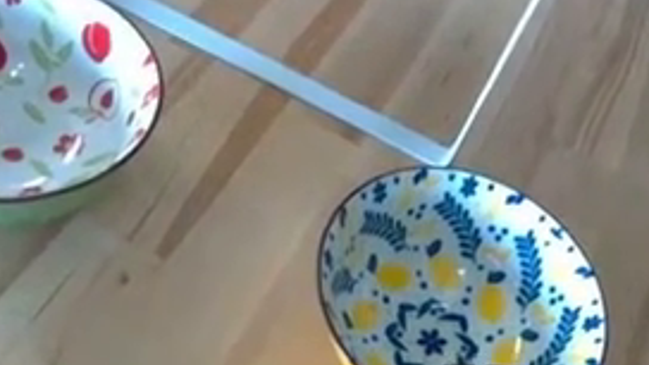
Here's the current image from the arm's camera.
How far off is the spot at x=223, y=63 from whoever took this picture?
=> 42 centimetres
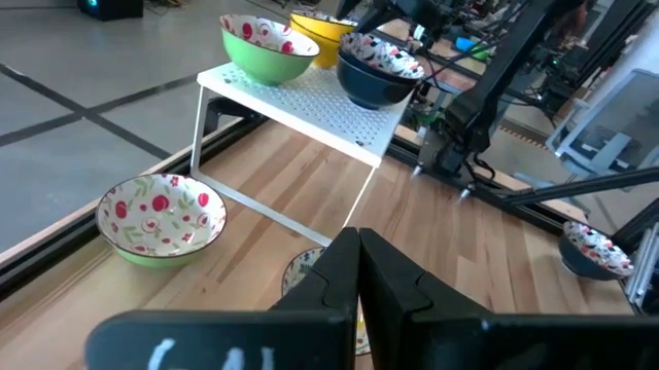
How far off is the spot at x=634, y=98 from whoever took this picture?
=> 236 centimetres
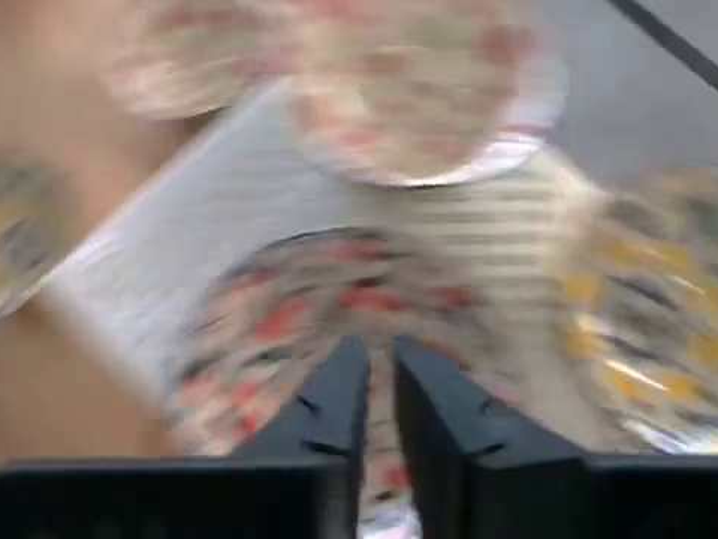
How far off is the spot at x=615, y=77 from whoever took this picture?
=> 150 centimetres
